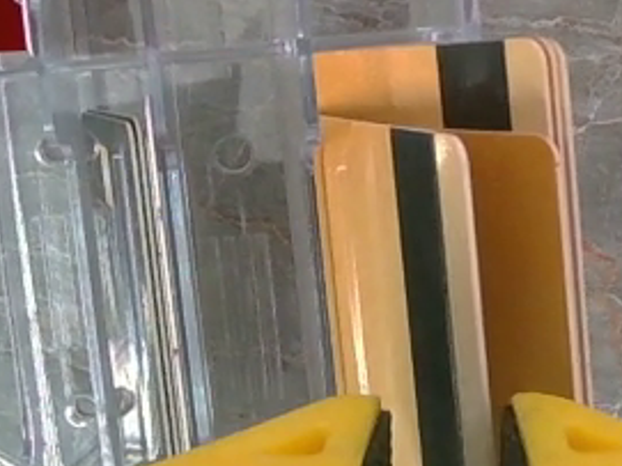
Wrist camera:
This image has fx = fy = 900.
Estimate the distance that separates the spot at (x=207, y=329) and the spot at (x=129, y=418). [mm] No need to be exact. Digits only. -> 28
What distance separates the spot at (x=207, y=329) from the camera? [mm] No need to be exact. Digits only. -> 222
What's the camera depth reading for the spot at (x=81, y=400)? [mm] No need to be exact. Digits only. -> 229
